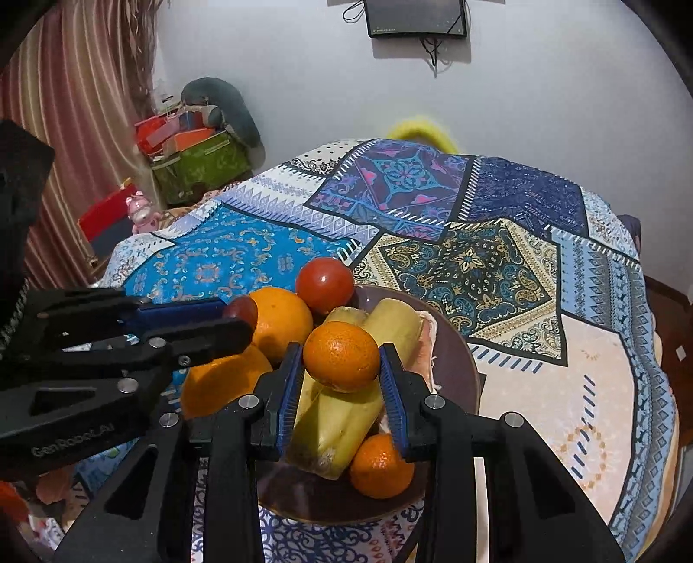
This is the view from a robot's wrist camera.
* **the spot at (192, 351) observed depth (centimeters):** 9
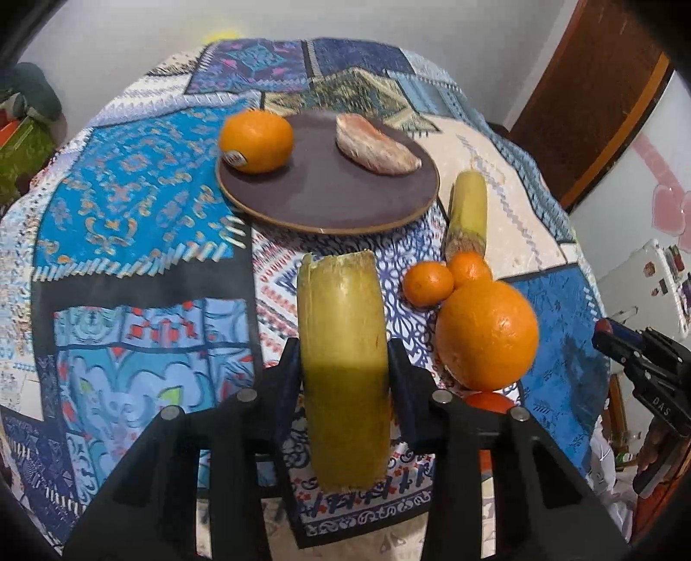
* **the spot at (294, 223) observed depth (centimeters):** 16
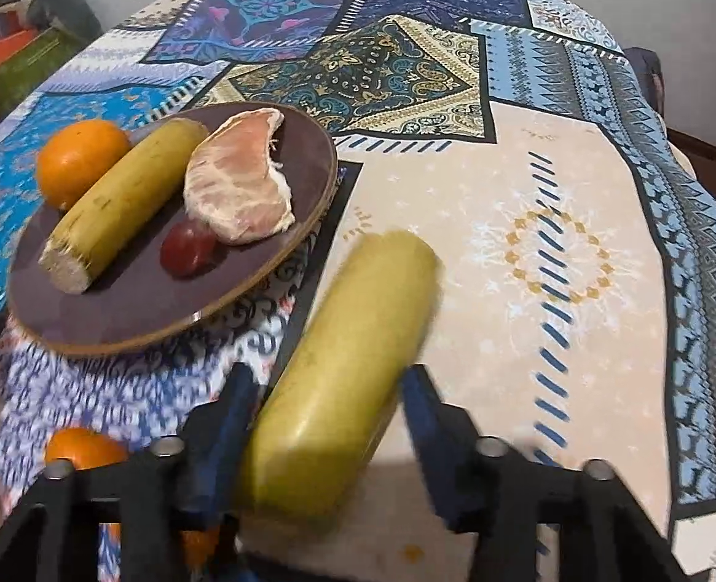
* **the spot at (171, 530) observed depth (centimeters):** 5
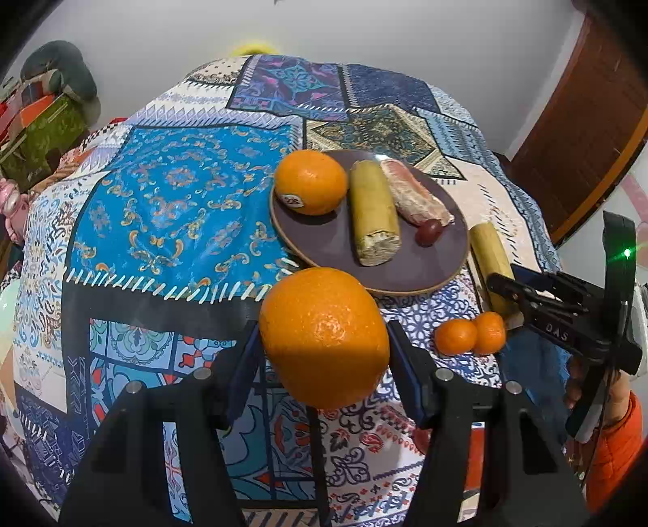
* **the spot at (414, 318) observed depth (centimeters):** 19
